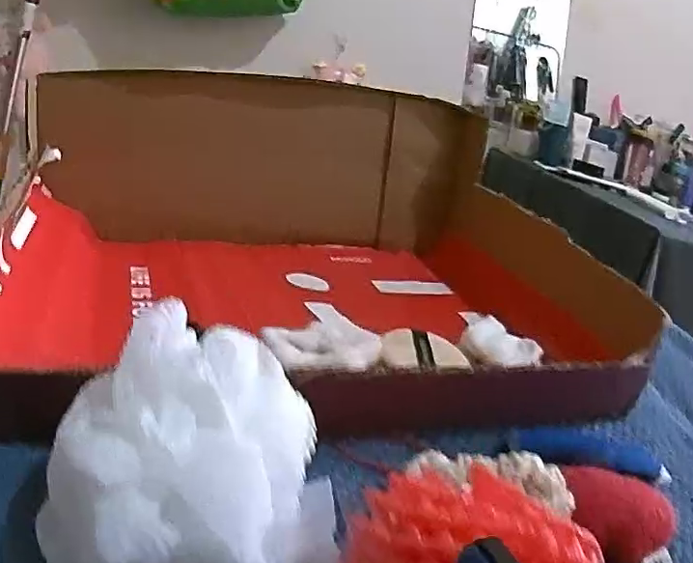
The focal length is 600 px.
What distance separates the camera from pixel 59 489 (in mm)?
145

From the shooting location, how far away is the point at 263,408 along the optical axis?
15.0 centimetres

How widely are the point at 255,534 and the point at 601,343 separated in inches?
11.19

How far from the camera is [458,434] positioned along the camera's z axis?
0.279 m

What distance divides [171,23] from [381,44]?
0.486 m

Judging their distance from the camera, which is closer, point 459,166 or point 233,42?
point 459,166

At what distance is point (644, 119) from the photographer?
154.3cm

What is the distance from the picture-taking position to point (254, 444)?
142 millimetres

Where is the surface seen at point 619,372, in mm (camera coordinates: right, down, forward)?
(148, 42, 294)

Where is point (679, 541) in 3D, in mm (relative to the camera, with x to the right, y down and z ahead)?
(164, 109, 229)

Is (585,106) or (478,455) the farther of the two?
(585,106)

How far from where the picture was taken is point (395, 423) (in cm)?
26.3

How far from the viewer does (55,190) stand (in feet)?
1.330

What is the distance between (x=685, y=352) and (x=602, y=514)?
1.005 feet

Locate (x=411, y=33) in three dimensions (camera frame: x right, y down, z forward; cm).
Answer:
(18.2, -60.1, 136.3)

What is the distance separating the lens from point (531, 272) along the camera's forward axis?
0.418 m

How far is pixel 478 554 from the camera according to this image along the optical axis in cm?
10.0

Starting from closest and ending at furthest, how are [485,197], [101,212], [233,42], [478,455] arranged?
[478,455], [101,212], [485,197], [233,42]

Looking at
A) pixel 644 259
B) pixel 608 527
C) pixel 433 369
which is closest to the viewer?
pixel 608 527

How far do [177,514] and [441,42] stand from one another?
1445 mm

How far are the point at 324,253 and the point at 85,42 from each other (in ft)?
3.342

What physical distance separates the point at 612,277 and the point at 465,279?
148 mm

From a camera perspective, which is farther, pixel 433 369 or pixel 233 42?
pixel 233 42
